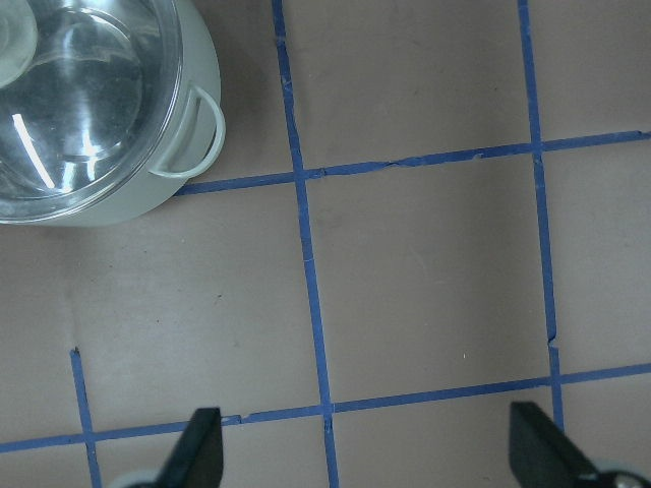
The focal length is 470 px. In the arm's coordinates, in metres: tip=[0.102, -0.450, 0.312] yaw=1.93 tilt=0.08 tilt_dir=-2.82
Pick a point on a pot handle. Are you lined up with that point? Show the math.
Pot handle: pixel (197, 96)
Where the gripper would land: (340, 298)
Offset right in the image ~ -0.105 m
Offset up in the image ~ 0.167 m
Image right, in the arm's axes = (cos(yaw), sin(yaw)) = (cos(1.93), sin(1.93)) = (-0.352, 0.936)
Image up, in the arm's axes = (-sin(yaw), cos(yaw)) = (-0.936, -0.352)
Move = offset right * image right + offset up * image up = -0.105 * (-0.352, 0.936) + 0.167 * (-0.936, -0.352) = (-0.119, -0.157) m
Goal = tip + move = (0.102, -0.450) + (-0.119, -0.157) = (-0.017, -0.607) m
Length of the move = sqrt((-0.119)**2 + (-0.157)**2) = 0.197 m
Lined up (within 0.02 m)? 0.197 >= 0.02, so no
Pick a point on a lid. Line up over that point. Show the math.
Lid: pixel (92, 66)
Where the gripper would land: (340, 298)
Offset right in the image ~ -0.221 m
Offset up in the image ~ 0.219 m
Image right, in the arm's axes = (cos(yaw), sin(yaw)) = (cos(1.93), sin(1.93)) = (-0.352, 0.936)
Image up, in the arm's axes = (-sin(yaw), cos(yaw)) = (-0.936, -0.352)
Move = offset right * image right + offset up * image up = -0.221 * (-0.352, 0.936) + 0.219 * (-0.936, -0.352) = (-0.127, -0.284) m
Goal = tip + move = (0.102, -0.450) + (-0.127, -0.284) = (-0.025, -0.734) m
Length of the move = sqrt((-0.127)**2 + (-0.284)**2) = 0.311 m
Lined up to begin with (within 0.02 m)? 0.311 >= 0.02, so no
